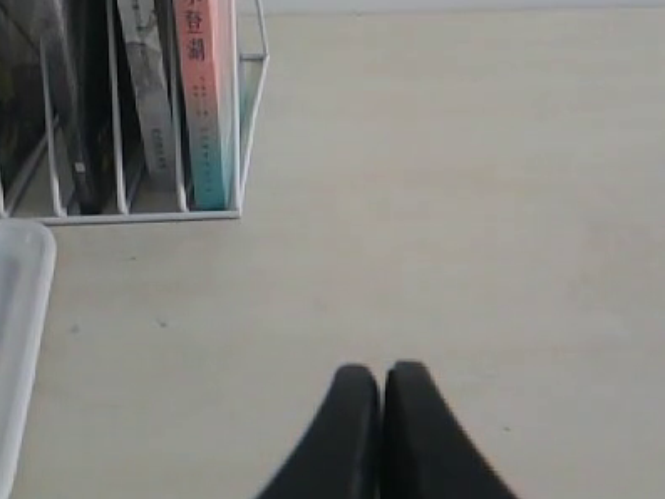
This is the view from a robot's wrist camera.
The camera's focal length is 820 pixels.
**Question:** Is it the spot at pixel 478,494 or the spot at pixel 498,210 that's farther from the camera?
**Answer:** the spot at pixel 498,210

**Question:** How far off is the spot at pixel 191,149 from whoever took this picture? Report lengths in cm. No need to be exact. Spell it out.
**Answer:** forty-three centimetres

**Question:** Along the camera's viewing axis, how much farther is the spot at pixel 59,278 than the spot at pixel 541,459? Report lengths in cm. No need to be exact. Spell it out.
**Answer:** ten centimetres

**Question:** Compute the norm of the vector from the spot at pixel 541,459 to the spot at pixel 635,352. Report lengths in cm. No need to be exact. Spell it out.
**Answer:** seven centimetres

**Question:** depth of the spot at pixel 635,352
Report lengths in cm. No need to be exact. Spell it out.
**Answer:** thirty-five centimetres

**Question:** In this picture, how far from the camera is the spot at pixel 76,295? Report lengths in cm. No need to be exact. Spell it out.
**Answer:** forty-one centimetres

